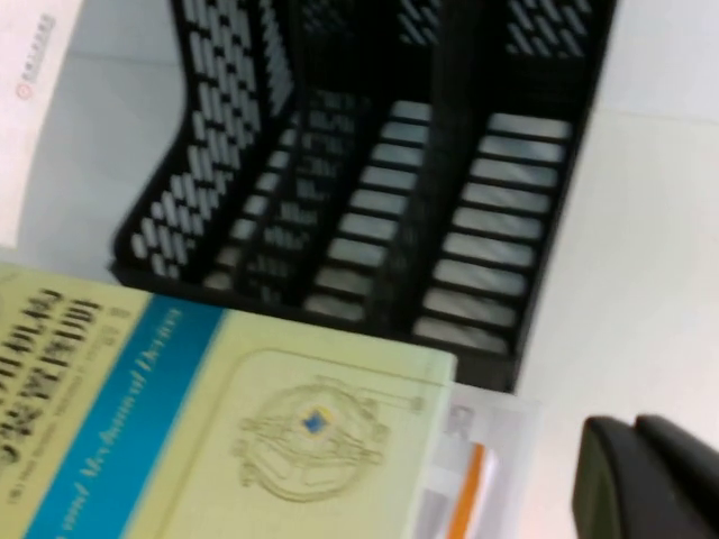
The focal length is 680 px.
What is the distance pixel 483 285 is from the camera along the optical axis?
45.5cm

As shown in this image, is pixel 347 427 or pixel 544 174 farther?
pixel 544 174

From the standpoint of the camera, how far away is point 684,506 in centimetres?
8.6

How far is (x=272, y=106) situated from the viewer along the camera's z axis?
0.513 meters

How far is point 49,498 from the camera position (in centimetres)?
28.6

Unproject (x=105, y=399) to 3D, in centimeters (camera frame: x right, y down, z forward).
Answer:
(-11.3, 5.1, 30.7)

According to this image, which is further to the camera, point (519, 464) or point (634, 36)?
point (634, 36)

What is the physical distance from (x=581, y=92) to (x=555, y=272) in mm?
140

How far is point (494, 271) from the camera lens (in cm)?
46.0

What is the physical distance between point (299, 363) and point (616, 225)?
10.62 inches

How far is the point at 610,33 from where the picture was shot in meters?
0.437

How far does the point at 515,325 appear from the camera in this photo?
43.8cm

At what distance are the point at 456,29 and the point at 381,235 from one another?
0.151 meters

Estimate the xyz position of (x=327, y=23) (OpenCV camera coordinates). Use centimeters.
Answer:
(-2.0, -17.5, 45.8)

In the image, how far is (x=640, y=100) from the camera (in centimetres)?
49.9

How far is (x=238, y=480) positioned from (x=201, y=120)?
0.832 ft

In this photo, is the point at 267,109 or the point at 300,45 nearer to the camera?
the point at 300,45
